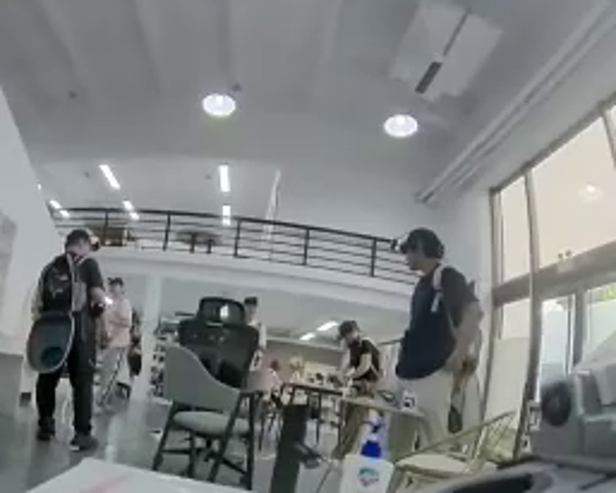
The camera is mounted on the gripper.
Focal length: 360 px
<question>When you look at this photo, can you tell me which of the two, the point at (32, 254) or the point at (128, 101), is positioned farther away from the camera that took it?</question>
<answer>The point at (128, 101) sits farther back.</answer>
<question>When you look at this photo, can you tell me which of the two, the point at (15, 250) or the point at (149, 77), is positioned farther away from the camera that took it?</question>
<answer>The point at (149, 77) sits farther back.</answer>
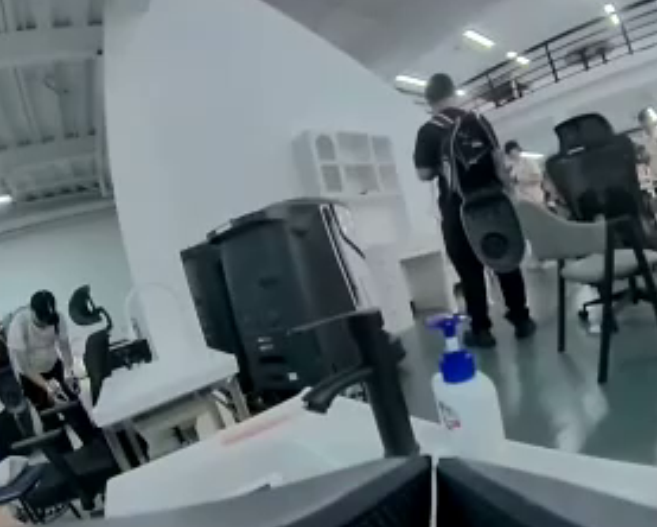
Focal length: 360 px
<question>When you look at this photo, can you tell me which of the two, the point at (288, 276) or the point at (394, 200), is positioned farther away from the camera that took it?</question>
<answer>The point at (394, 200) sits farther back.</answer>
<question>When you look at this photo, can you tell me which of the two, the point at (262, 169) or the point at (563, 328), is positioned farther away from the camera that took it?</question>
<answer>The point at (262, 169) sits farther back.</answer>
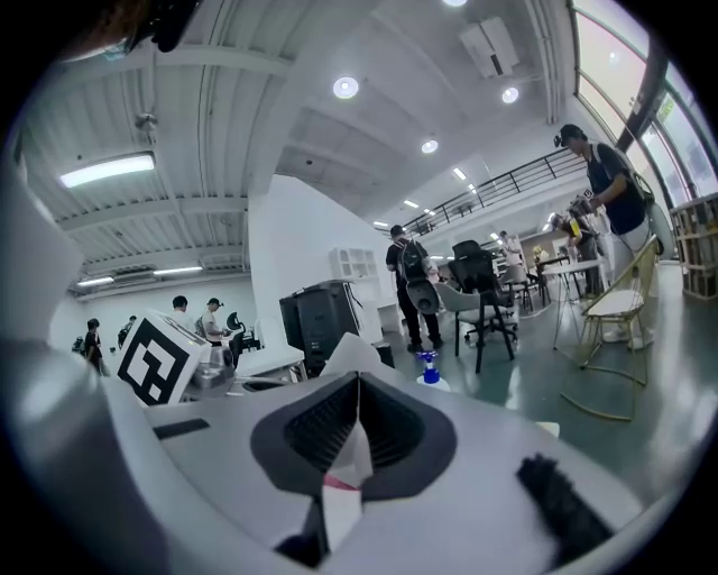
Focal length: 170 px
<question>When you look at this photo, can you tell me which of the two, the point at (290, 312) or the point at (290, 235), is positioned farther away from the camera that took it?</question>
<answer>The point at (290, 235) sits farther back.</answer>
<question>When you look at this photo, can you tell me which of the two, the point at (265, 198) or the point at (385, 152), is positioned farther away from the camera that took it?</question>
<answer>The point at (385, 152) sits farther back.</answer>
